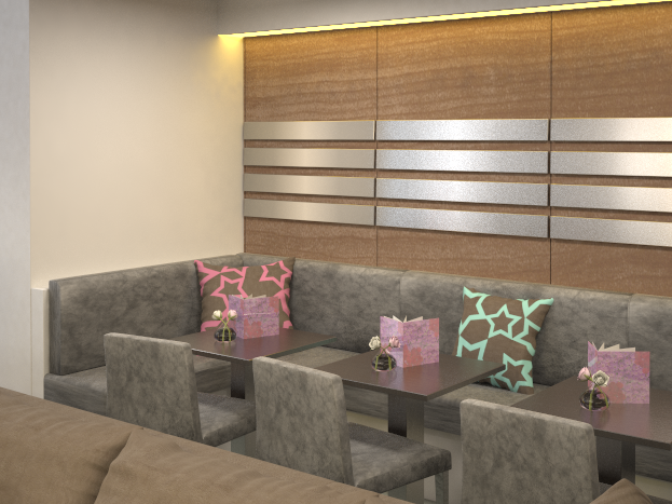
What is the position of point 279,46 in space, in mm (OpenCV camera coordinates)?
(-290, -1051, 4831)

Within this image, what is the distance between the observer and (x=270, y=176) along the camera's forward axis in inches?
194

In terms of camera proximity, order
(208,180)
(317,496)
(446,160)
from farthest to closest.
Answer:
(208,180), (446,160), (317,496)

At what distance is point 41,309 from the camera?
4100 millimetres

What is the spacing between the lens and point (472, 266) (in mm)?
4245

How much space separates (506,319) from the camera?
3.84 meters

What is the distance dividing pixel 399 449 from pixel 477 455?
575 mm

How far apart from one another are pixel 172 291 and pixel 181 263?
0.15 m

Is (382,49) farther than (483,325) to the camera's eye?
Yes

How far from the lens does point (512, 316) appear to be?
384 centimetres

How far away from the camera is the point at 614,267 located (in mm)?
3829

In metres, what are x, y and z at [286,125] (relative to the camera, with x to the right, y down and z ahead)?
(-0.25, -0.64, 4.83)

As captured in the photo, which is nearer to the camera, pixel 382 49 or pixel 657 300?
pixel 657 300

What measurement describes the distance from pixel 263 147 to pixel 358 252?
2.63ft

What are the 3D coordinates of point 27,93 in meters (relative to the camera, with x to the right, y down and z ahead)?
(-1.31, -0.67, 4.04)

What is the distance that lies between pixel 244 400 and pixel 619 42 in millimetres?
2029

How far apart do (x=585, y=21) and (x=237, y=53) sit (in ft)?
6.35

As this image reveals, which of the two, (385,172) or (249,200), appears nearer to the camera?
(385,172)

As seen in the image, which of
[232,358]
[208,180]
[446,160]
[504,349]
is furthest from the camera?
[208,180]

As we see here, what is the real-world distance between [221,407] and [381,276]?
1.07 meters

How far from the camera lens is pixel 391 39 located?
4.40 meters

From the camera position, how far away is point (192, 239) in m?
4.83

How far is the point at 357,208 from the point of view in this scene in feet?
15.1
